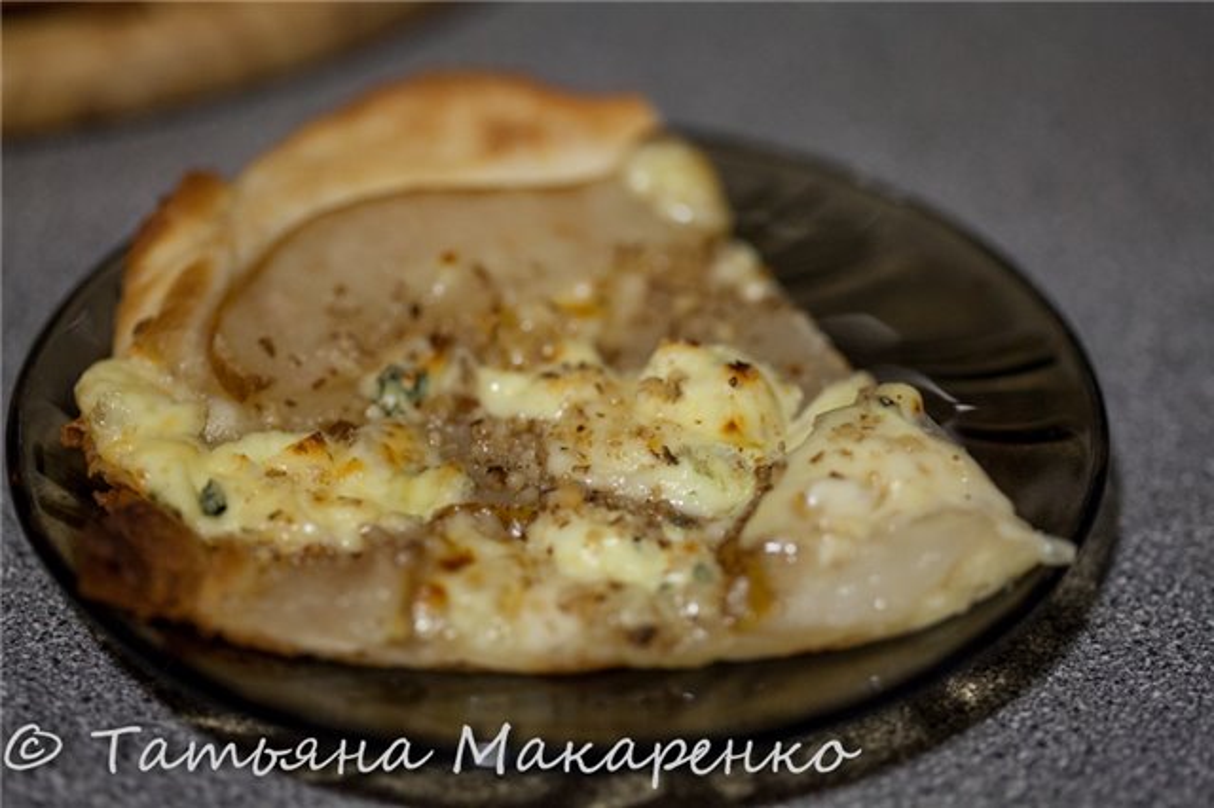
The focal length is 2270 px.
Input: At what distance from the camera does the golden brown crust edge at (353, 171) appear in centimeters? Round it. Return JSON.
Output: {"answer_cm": 41}
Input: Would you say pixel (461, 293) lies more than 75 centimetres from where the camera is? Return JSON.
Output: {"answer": false}
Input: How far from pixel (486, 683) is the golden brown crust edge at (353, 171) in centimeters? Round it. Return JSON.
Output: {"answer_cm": 13}
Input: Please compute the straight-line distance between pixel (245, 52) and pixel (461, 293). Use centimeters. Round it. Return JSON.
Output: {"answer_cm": 13}
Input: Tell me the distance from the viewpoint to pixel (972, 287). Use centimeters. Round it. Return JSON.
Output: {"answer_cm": 39}
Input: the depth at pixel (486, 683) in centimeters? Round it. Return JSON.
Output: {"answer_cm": 31}
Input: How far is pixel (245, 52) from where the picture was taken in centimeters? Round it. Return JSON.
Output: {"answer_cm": 49}
